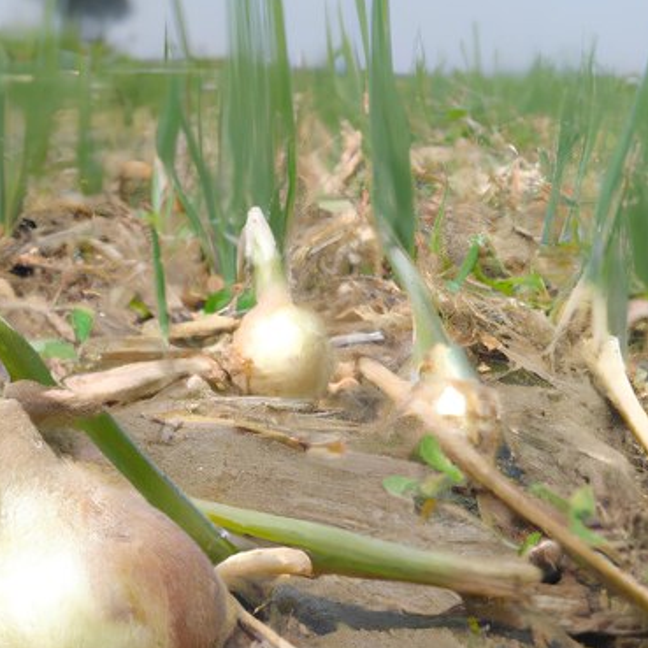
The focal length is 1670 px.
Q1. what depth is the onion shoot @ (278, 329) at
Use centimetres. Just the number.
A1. 72.4

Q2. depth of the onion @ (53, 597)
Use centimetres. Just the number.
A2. 39.3

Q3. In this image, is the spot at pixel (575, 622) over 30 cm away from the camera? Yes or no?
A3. yes

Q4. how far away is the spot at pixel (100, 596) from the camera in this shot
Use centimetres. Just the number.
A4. 39.3

